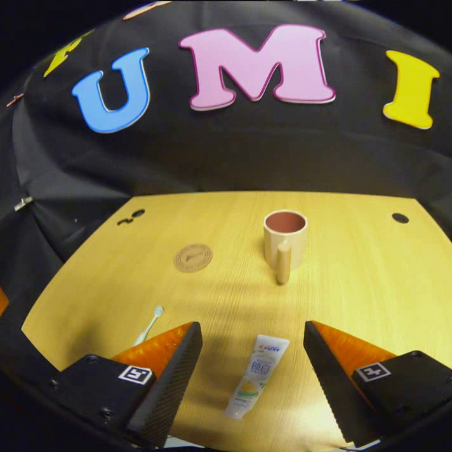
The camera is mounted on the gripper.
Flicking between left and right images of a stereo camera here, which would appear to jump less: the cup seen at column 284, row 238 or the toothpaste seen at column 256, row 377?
The cup.
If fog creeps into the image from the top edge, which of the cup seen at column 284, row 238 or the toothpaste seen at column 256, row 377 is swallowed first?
The cup.
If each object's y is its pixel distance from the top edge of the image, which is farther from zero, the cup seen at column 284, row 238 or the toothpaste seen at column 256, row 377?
The toothpaste.
